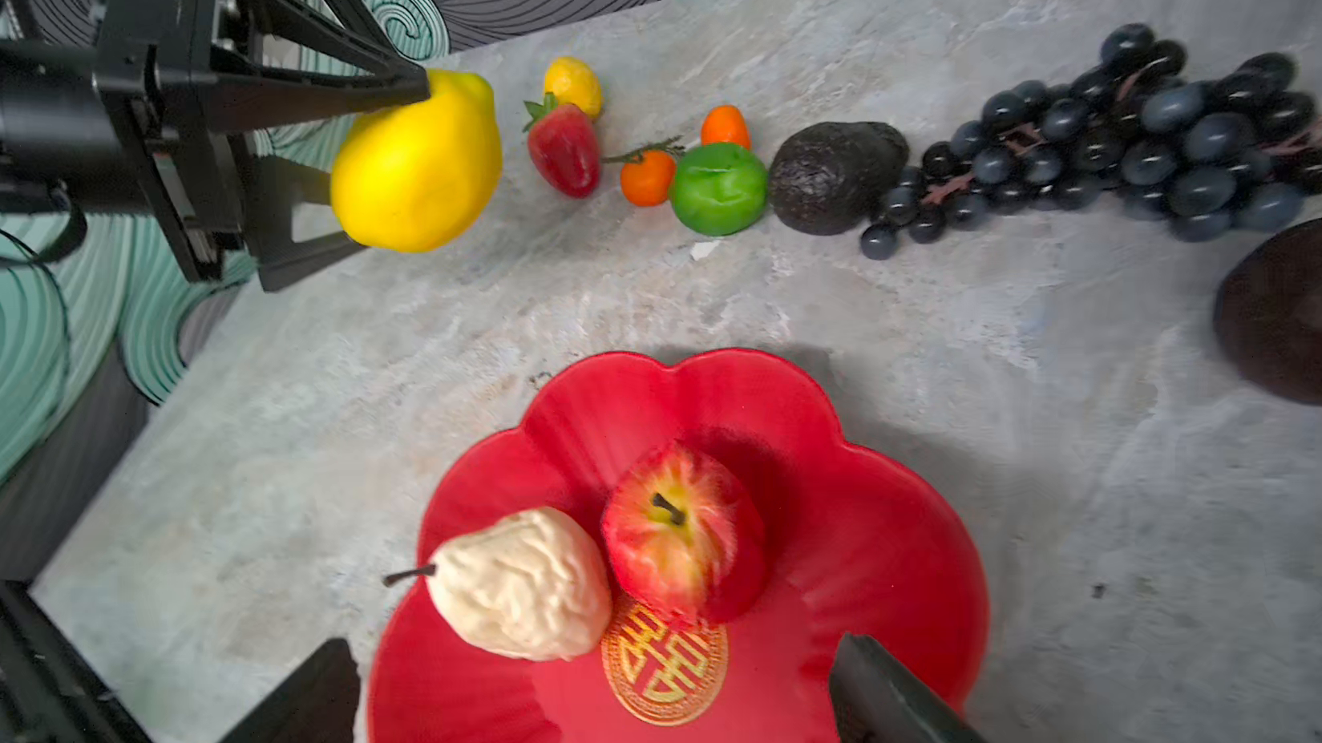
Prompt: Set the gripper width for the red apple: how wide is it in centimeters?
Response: 6.9

